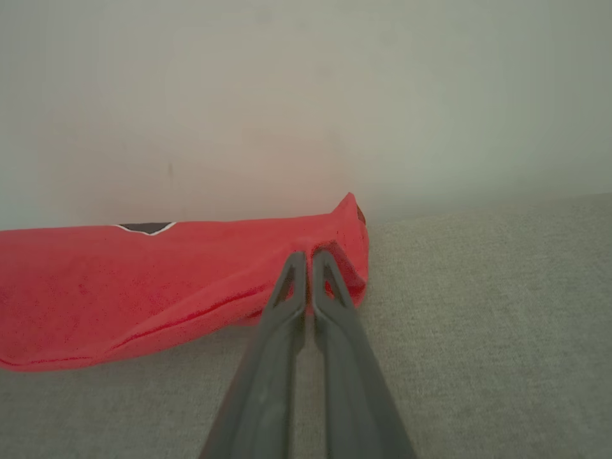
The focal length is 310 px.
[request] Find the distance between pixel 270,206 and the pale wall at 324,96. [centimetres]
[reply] ~13.7 cm
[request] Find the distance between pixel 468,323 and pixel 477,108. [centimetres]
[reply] ~22.5 cm
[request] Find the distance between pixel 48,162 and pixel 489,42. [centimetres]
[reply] ~43.9 cm
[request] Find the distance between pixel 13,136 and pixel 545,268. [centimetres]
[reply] ~47.5 cm
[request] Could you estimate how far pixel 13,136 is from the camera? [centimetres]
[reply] 32.5 cm or so.
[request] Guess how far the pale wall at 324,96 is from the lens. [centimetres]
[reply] Close to 29.1 cm.
